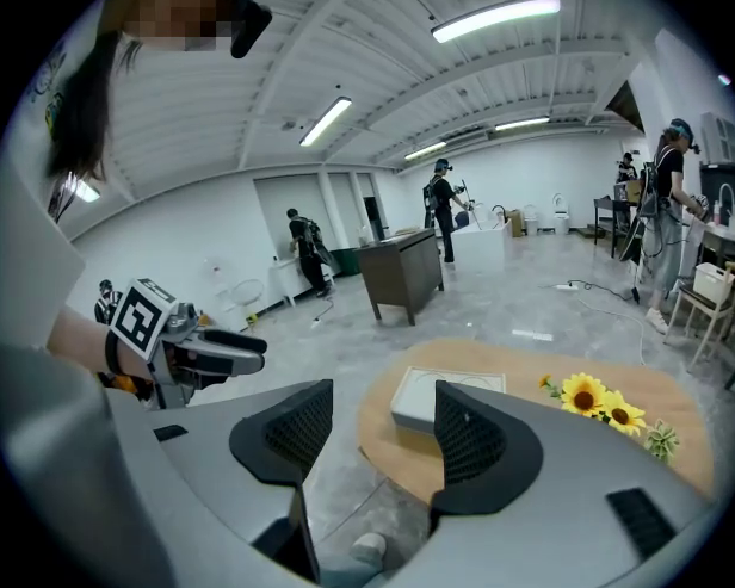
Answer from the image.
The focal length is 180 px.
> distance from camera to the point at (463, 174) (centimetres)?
Approximately 418.6 centimetres.
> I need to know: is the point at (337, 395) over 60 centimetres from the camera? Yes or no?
yes
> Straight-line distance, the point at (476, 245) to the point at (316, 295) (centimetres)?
About 287.9 centimetres.
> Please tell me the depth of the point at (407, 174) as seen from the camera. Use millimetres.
Depth: 5155 millimetres.
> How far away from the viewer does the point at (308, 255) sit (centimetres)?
316.7 centimetres or so.
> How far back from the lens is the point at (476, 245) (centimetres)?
Close to 214.0 centimetres.
